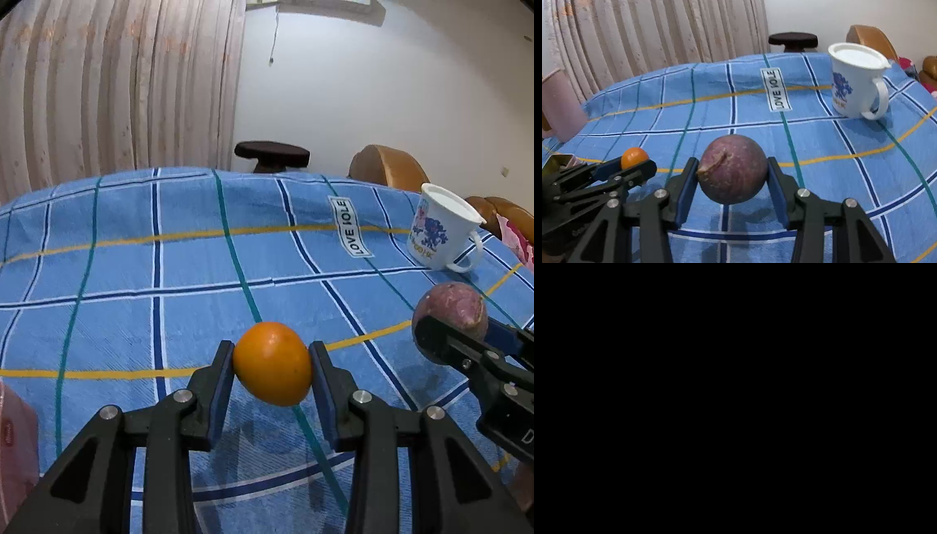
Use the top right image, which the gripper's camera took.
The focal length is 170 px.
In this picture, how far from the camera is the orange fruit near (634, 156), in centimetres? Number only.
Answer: 15.1
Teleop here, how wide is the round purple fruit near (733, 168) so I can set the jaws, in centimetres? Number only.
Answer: 4.2
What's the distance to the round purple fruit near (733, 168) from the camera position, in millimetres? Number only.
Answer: 91
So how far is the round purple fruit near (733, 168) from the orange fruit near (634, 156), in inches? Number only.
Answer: 4.6
